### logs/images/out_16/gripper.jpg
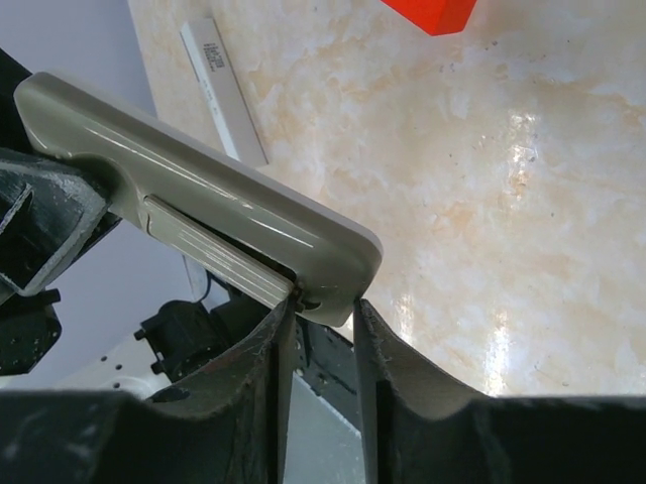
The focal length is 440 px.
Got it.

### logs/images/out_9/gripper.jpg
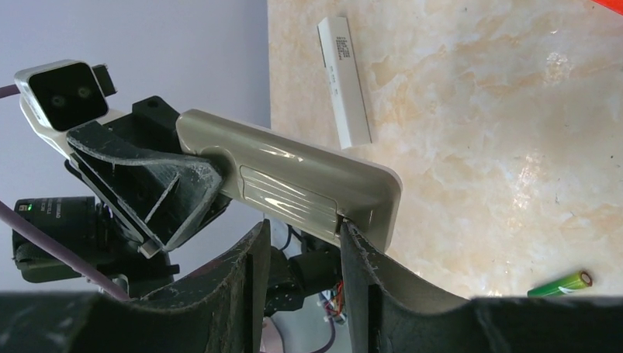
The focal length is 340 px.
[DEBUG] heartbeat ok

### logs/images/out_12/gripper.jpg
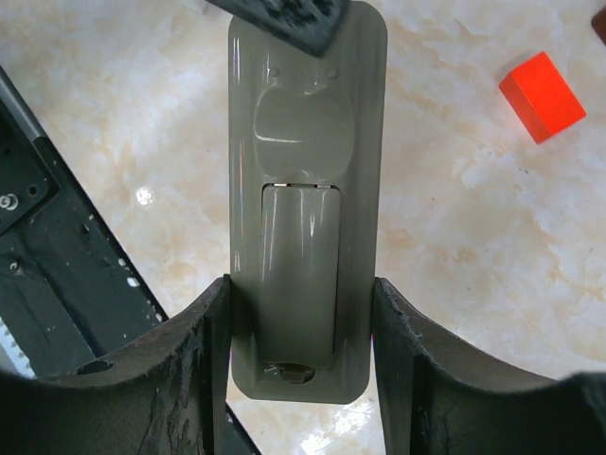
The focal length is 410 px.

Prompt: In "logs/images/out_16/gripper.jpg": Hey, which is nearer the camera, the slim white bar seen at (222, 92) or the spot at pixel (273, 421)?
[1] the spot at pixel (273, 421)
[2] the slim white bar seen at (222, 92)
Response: [1]

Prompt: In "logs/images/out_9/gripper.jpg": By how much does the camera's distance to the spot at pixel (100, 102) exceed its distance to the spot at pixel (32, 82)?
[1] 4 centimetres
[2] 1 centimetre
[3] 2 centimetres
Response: [1]

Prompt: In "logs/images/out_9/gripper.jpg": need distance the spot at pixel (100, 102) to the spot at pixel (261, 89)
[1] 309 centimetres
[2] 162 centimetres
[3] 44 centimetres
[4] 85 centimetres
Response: [3]

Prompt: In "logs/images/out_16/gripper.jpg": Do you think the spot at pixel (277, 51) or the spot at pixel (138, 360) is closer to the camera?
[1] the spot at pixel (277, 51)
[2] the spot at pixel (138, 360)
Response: [1]

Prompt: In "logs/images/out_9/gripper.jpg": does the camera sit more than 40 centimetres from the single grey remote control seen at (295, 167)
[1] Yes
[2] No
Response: [2]

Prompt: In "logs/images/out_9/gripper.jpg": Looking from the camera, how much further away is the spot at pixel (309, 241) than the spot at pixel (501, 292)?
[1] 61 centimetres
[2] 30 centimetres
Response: [2]

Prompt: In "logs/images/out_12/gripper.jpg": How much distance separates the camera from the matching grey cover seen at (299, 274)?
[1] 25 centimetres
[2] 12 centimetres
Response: [2]

